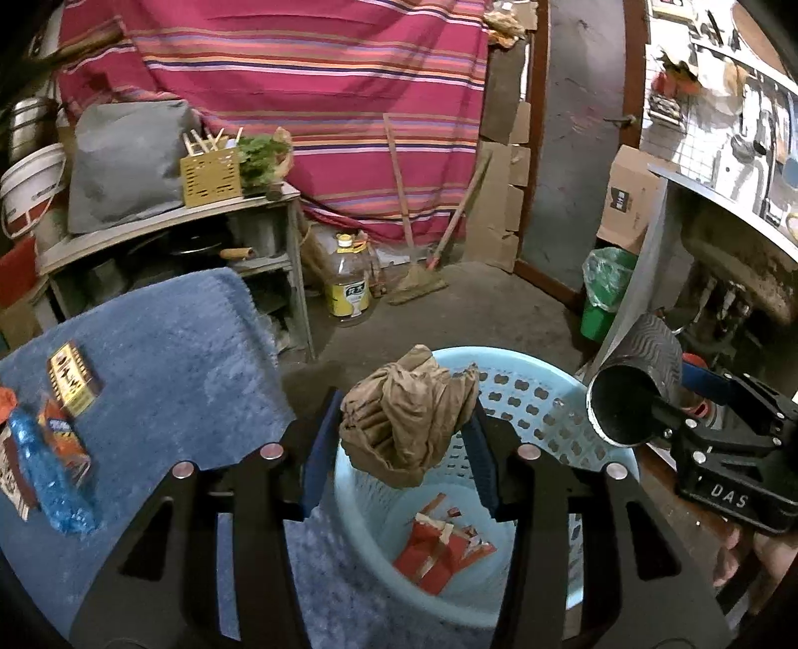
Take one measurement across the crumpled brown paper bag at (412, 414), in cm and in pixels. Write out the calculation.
Physical span ≈ 3.7 cm
Edge pixels: (362, 379), (450, 441)
Span in pixels = √((450 − 362)² + (441 − 379)²) = 108 px
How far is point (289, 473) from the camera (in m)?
0.069
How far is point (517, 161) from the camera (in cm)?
133.3
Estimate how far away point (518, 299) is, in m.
1.400
